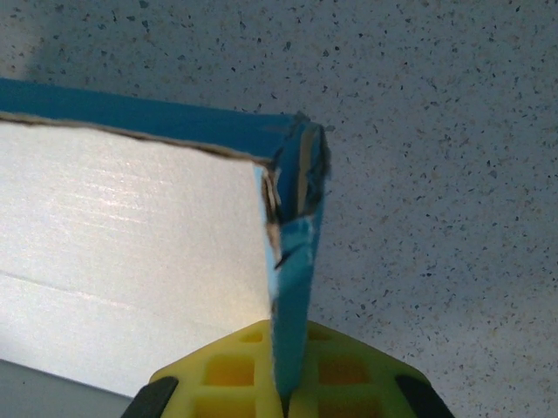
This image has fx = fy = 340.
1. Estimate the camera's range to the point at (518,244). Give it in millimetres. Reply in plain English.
Seen from the camera, the point at (518,244) lies at a depth of 205mm.
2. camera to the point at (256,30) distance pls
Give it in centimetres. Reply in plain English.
The camera is separated from the point at (256,30) by 17.1cm.
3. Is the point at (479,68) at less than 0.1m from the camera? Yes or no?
no
